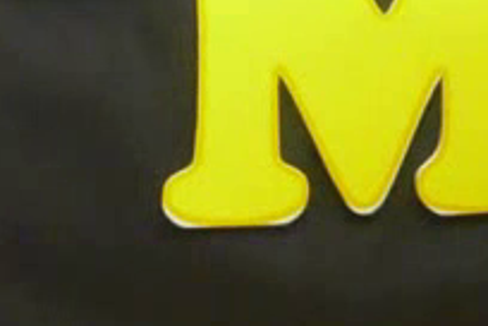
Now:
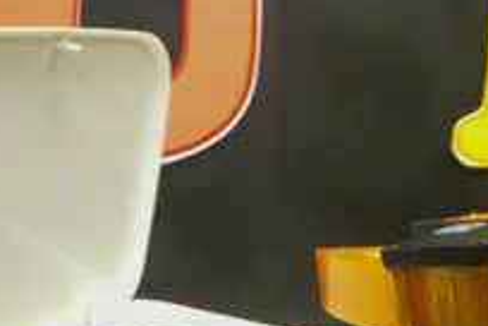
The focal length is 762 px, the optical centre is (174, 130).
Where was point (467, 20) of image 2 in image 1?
[173, 66]
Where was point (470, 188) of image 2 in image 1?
[188, 249]
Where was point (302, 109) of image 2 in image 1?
[4, 169]
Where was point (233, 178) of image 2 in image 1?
out of view
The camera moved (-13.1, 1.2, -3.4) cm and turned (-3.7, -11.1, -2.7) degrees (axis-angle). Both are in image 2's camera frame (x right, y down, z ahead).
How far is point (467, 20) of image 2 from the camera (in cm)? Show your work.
Match in image 1: (173, 66)
Lens distortion: too large to triangulate
Estimated depth ≈ 59.5 cm
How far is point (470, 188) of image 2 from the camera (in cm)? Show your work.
Match in image 1: (188, 249)
Lens distortion: too large to triangulate
Estimated depth ≈ 59.9 cm
